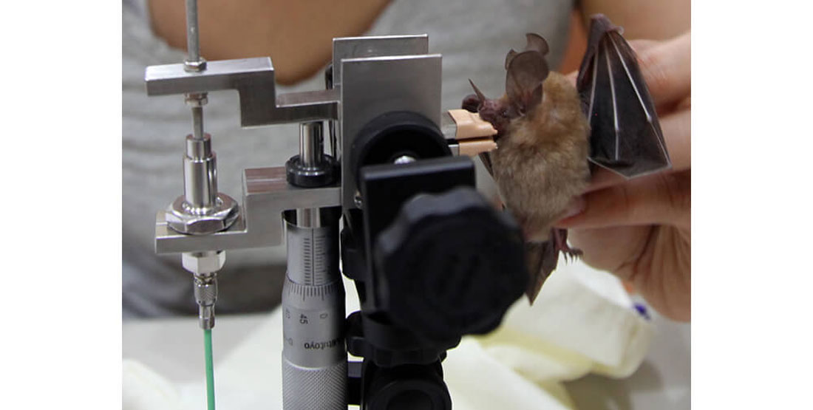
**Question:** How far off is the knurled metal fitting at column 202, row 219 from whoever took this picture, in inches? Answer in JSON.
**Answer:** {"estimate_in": 16.2}

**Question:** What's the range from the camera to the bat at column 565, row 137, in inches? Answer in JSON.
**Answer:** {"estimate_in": 17.9}

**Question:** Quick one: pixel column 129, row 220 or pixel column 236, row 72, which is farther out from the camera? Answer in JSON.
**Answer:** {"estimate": "pixel column 129, row 220"}

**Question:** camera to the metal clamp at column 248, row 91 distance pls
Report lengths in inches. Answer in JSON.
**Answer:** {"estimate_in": 15.8}

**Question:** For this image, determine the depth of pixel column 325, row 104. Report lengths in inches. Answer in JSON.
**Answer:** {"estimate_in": 16.0}

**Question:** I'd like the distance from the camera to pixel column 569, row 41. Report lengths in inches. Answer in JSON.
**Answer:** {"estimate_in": 21.2}

